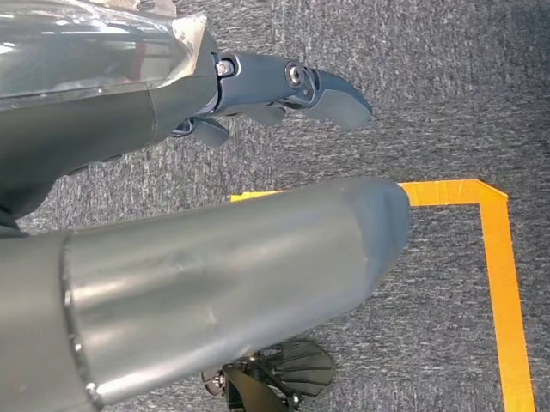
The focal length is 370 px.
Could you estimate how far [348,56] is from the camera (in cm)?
43.6

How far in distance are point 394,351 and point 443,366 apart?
0.177ft

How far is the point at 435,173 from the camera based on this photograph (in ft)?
1.361

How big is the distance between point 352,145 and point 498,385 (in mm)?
301

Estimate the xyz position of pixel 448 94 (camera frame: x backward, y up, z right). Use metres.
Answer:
(-0.422, 0.128, 0.199)

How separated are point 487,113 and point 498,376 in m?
0.287

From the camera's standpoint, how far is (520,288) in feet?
1.290

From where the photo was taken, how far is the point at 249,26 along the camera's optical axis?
44.8 cm

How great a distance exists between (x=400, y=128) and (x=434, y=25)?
131 mm

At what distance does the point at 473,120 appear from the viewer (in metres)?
0.417

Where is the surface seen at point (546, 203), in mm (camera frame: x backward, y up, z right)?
(-401, 2, 299)

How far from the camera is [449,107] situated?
421mm

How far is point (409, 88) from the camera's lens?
0.426m

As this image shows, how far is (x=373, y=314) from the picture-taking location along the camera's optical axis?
405 mm

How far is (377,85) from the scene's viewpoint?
430 mm

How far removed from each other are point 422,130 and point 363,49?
0.118 m

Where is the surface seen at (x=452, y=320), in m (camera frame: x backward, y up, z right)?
(-0.396, -0.124, 0.192)

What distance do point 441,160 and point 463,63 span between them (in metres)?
0.117
